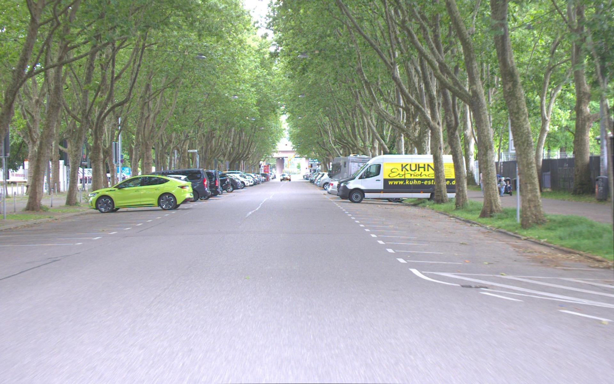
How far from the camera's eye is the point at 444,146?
5430 centimetres

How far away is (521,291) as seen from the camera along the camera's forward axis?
1567 cm

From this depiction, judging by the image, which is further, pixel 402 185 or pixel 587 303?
pixel 402 185

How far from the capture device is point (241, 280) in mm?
16085

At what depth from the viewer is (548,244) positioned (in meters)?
28.2

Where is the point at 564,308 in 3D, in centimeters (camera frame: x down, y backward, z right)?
(148, -1356, 321)

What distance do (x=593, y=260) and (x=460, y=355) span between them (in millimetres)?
14621

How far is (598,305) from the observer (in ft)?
46.1

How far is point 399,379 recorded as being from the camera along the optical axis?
27.2 feet

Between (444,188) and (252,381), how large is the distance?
46.7 meters

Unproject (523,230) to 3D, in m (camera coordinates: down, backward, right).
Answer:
(1.25, -32.74, 6.55)

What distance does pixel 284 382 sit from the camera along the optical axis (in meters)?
8.14

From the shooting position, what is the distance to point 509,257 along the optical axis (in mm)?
22777

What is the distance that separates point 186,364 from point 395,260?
12085mm

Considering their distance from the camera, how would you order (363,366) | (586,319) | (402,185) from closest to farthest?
1. (363,366)
2. (586,319)
3. (402,185)

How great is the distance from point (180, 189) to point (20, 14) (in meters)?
15.8

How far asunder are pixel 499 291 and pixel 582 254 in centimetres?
944

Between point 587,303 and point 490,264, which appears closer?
point 587,303

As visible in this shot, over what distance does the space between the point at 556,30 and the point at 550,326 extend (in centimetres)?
6378

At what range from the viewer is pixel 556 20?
67693mm

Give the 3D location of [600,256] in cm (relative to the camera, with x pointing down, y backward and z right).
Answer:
(147, -2373, 641)

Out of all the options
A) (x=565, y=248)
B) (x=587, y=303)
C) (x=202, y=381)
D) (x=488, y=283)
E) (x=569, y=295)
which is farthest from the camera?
(x=565, y=248)

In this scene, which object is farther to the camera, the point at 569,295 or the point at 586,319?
the point at 569,295
